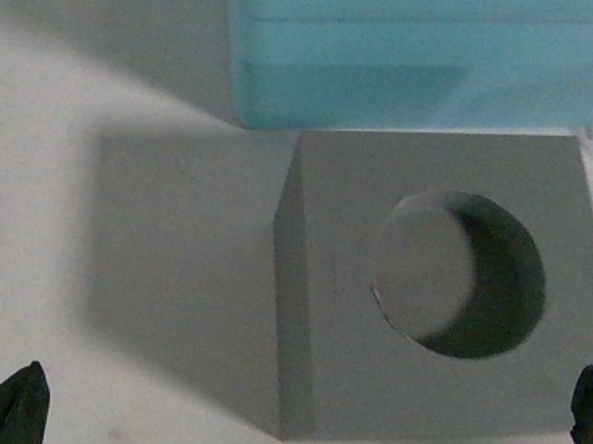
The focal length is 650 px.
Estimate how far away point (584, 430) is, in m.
0.098
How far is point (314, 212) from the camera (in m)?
0.184
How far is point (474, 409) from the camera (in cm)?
16.8
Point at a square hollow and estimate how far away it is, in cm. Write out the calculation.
Location: (445, 301)
Endpoints: (446, 135), (452, 435)
Apparent span = √((452 - 446)² + (435 - 135)²) = 300 px
Actual span ≈ 8.6 cm
Depth = focal length × actual span / apparent span = 650 × 8.6 / 300 = 18.6 cm
